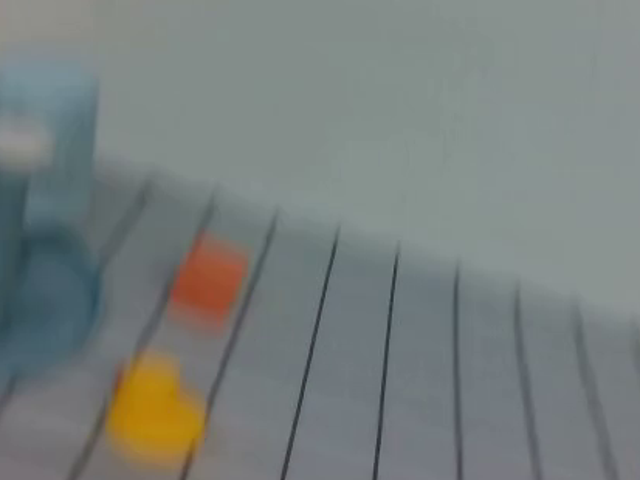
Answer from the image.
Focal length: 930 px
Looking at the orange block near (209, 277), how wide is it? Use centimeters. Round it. I'd put it at 3 centimeters.
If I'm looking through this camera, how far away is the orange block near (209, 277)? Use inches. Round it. Close to 20 inches.
